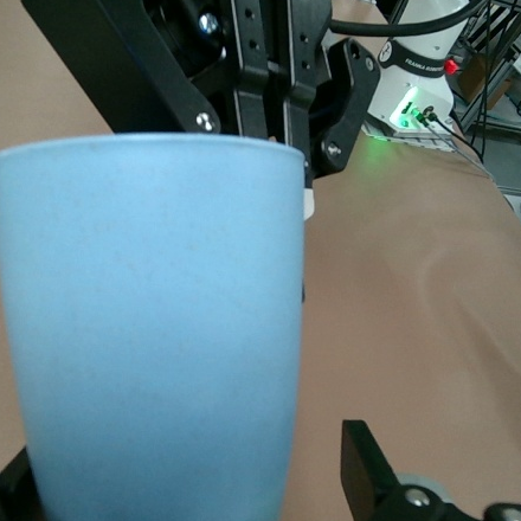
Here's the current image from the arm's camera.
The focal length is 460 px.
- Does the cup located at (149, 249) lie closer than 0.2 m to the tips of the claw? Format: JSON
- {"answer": true}
